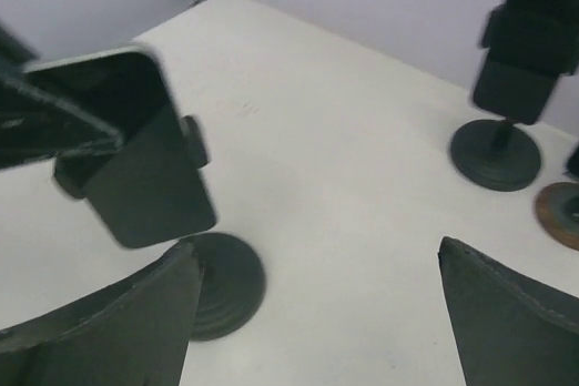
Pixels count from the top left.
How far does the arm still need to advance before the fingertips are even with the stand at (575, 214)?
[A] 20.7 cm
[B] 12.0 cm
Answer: [A]
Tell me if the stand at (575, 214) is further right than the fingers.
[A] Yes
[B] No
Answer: [A]
